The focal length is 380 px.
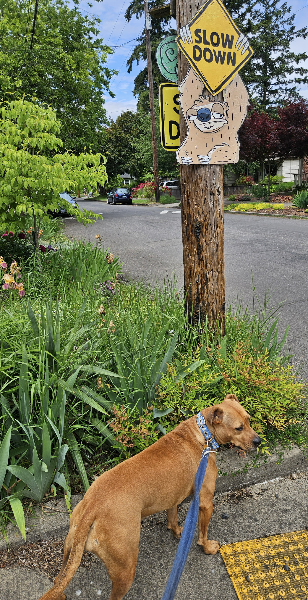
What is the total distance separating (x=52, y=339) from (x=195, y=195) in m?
1.64

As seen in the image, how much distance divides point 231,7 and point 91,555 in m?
44.3

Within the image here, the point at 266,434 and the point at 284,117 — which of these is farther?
the point at 284,117

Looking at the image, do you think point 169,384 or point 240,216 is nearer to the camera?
point 169,384

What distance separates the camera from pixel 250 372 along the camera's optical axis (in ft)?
9.34

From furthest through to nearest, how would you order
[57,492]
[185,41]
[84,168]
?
1. [84,168]
2. [185,41]
3. [57,492]

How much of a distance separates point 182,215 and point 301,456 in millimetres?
2129

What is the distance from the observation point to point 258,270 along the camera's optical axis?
813 cm

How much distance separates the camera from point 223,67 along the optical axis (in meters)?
2.93

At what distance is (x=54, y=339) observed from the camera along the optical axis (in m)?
2.76

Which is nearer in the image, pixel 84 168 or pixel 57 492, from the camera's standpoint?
pixel 57 492

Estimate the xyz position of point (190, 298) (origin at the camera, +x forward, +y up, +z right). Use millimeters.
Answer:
(3395, 15, 327)

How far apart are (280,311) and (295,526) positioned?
369 centimetres

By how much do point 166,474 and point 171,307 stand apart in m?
1.86

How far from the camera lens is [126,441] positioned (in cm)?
240

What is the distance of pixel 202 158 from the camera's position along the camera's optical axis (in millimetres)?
3039

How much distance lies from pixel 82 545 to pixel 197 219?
2.43 meters

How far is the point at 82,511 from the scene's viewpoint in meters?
1.63

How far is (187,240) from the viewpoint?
3.26 metres

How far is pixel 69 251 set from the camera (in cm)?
609

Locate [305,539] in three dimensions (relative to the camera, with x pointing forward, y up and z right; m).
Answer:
(2.14, -1.37, 0.86)

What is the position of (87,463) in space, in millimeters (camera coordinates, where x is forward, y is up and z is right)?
(2518, -1095, -447)

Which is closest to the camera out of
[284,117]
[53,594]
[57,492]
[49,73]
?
[53,594]
